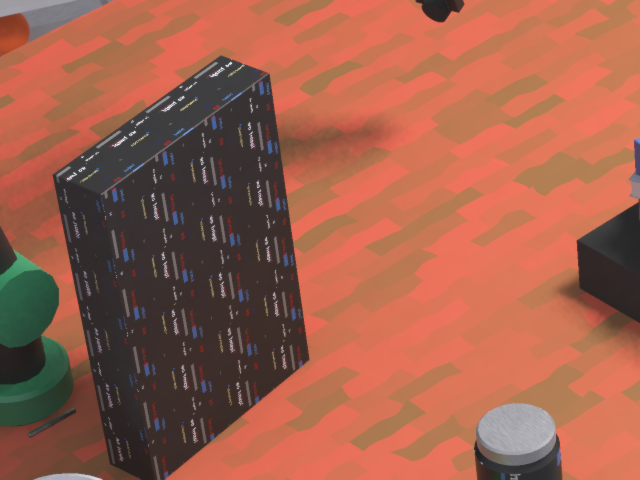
The box at column 184, row 267 lies at roughly 7.8ft from the camera.
The real-world distance between the jar at column 517, row 445 and the box at column 184, row 267 is approximately 1.1ft.
Along the camera's viewing axis, the jar at column 517, row 445 is 7.4ft out.
Seen from the camera, pixel column 40, row 337 lies at a depth of 8.3ft.
The camera is separated from pixel column 622, row 70 by 9.5ft.
Pixel column 2, row 301 and pixel column 523, row 159 are 2.0ft apart.
The segment joining pixel column 437, row 413 and pixel column 622, row 70 has a length of 1.9ft.
